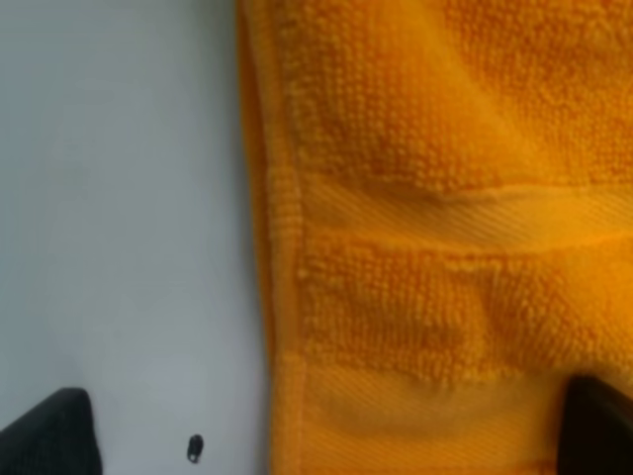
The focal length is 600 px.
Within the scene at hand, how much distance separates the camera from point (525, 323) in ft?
0.372

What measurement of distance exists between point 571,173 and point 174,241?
0.076 metres

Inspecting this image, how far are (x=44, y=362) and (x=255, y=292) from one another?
0.152ft

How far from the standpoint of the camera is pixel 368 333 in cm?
11.8

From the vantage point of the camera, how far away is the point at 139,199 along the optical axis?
4.45 inches

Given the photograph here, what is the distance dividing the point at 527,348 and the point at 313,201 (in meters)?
0.050

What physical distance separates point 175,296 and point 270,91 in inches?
1.79

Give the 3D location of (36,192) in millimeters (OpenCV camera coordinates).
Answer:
(-52, -9, 112)

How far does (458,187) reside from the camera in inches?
4.06

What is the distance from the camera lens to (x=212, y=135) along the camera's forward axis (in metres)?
0.109

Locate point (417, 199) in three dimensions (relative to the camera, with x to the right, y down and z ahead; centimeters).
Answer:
(1.7, -0.7, 10.5)

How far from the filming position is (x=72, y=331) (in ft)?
0.403

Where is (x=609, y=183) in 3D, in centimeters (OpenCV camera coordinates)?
(5.5, -1.1, 11.5)

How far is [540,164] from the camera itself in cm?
10.9

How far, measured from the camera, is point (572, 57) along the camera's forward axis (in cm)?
10.5

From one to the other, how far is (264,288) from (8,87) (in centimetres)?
5.7

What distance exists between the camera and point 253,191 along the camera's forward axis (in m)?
0.112
